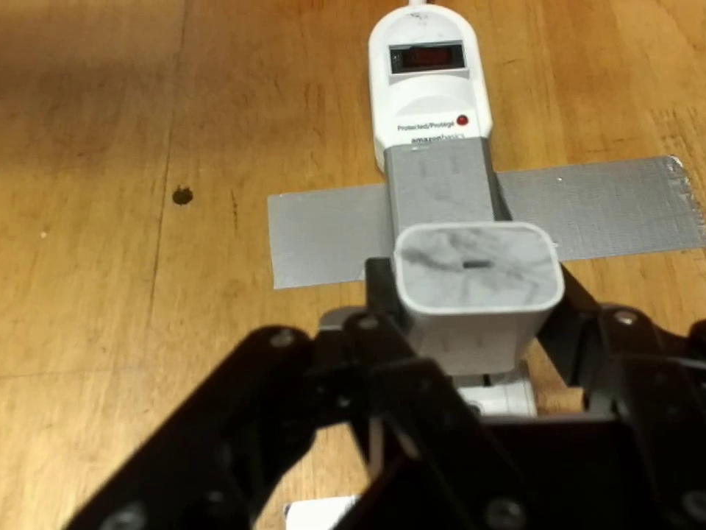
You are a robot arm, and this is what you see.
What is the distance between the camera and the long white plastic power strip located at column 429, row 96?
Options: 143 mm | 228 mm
228 mm

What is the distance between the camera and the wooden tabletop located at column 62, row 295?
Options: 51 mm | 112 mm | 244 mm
244 mm

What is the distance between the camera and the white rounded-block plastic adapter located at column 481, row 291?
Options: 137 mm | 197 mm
137 mm

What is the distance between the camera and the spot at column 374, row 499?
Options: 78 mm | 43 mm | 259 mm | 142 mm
78 mm

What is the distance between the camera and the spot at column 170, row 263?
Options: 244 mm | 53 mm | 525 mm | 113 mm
244 mm

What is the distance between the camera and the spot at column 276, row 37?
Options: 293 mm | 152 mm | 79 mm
293 mm

